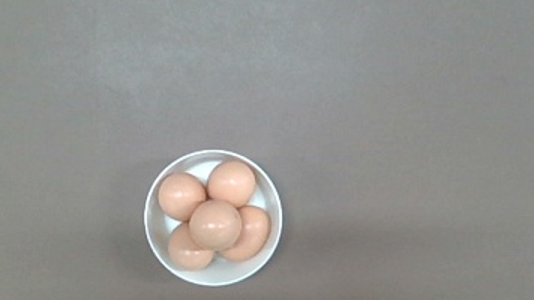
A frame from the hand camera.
Input: Which one could be packed into the other's tight-fitting case, the tan egg near (233,177) or the bowl near (222,273)?
A) the bowl
B) the tan egg
Output: B
Input: Would someone be mistaken to describe the tan egg near (233,177) as bigger than the bowl near (222,273)?
A) yes
B) no
Output: A
